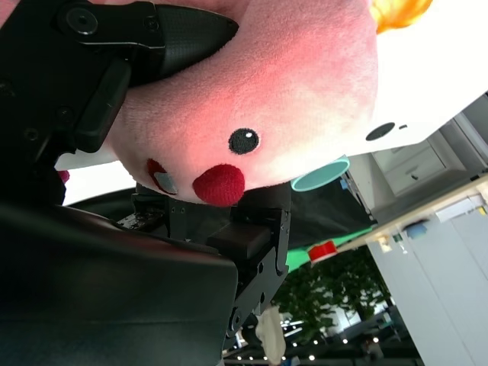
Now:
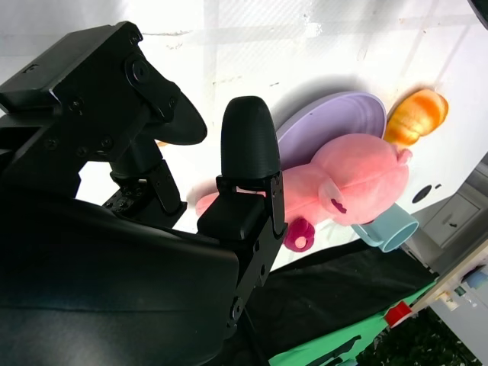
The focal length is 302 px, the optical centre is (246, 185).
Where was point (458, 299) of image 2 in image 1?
[393, 244]
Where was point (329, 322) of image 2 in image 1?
hidden
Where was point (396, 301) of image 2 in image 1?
[324, 240]
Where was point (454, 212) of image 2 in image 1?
[421, 165]
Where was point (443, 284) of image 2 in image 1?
[384, 229]
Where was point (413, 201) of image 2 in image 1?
[367, 138]
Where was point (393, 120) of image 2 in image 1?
out of view
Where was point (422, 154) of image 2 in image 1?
[391, 73]
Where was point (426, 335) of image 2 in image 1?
[358, 265]
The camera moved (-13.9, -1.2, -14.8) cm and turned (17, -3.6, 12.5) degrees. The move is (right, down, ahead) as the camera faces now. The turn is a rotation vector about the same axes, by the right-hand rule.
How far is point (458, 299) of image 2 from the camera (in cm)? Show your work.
Same point in image 1: (393, 244)
Lens distortion: small
Corrected for the turn = (393, 244) rotated by (-17, 3.6, -12.5) degrees = (454, 307)
Shift in y = 307 − 299 = 8 px, too small to triangulate
Estimated depth ≈ 220.8 cm
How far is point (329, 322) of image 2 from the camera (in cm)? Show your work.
Same point in image 1: hidden, so can't triangulate
Estimated depth ≈ 89.4 cm
